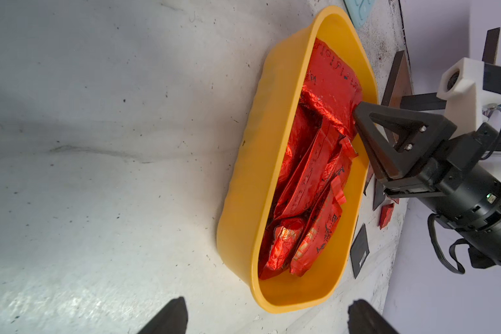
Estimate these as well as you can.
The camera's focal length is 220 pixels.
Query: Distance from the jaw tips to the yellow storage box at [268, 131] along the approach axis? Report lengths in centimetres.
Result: 10.8 centimetres.
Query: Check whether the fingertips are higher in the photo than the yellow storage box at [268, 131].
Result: No.
